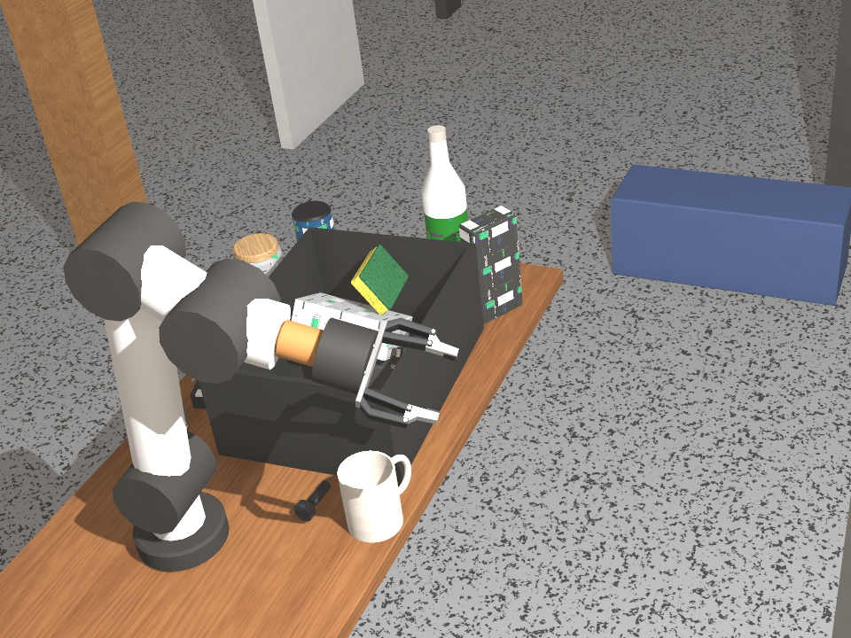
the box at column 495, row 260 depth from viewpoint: 198cm
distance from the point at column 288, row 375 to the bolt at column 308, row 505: 35cm
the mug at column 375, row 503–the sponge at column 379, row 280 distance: 41cm
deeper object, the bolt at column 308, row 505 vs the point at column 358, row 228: The point at column 358, row 228
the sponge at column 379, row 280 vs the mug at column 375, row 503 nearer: The mug
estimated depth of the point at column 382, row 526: 162cm
